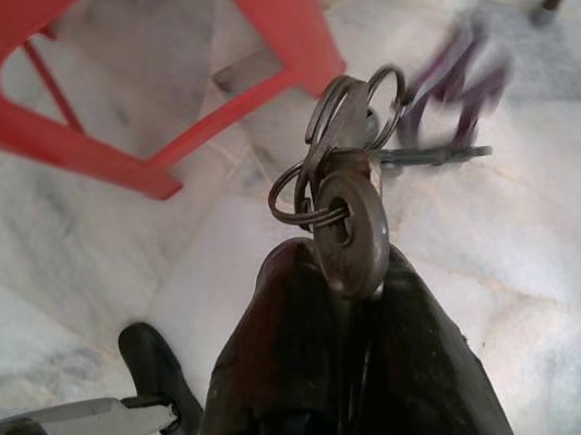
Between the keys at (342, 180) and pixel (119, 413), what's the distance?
46 cm
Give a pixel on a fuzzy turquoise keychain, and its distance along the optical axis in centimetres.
I can't find the fuzzy turquoise keychain in this picture.
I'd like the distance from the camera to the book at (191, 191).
This photo doesn't show any book.
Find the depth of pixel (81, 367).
71 cm
